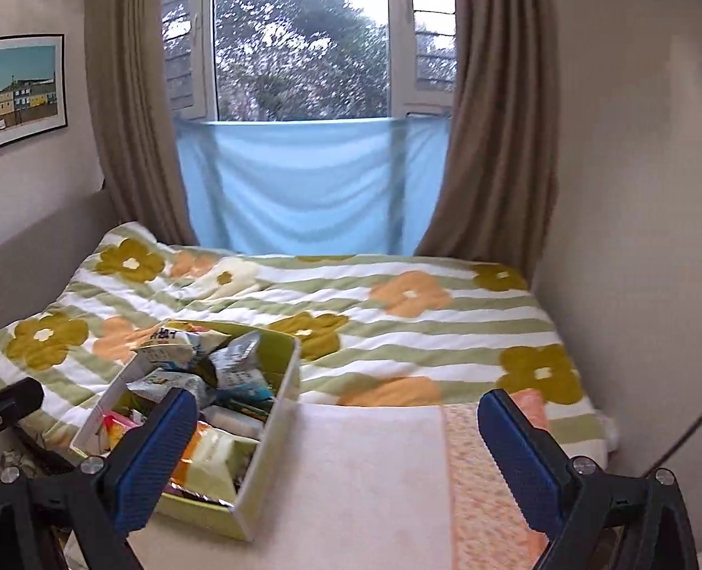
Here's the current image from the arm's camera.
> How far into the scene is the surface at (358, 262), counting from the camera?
Estimated at 1.33 m.
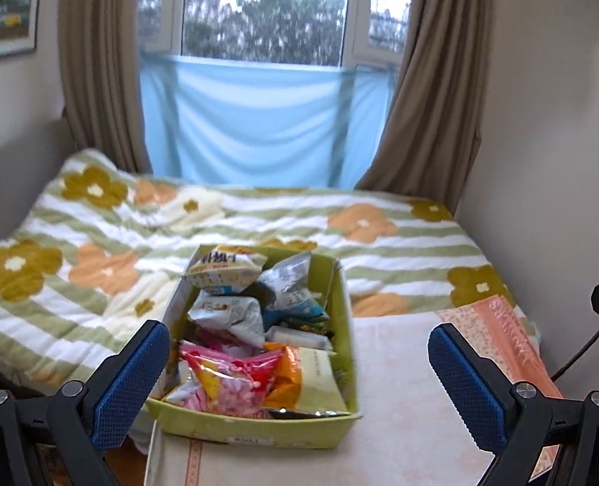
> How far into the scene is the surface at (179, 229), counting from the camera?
Estimated at 1.17 m.
